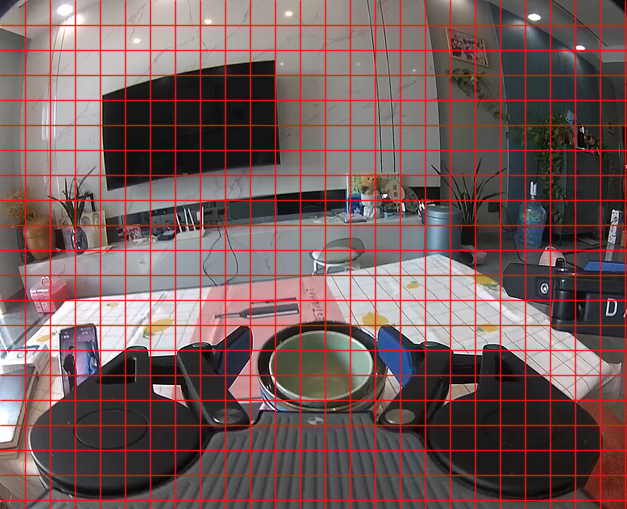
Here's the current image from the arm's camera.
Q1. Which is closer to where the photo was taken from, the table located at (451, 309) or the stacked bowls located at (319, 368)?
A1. the stacked bowls

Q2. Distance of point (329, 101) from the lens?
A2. 1.68 meters

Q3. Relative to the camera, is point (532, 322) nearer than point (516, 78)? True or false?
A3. true

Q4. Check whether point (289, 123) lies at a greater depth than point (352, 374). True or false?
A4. true

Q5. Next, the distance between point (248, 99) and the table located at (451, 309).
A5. 1.59 meters

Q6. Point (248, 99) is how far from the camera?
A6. 1.52 meters

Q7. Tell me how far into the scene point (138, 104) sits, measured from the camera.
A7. 1.40 meters

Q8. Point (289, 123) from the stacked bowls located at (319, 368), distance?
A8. 1.72 meters

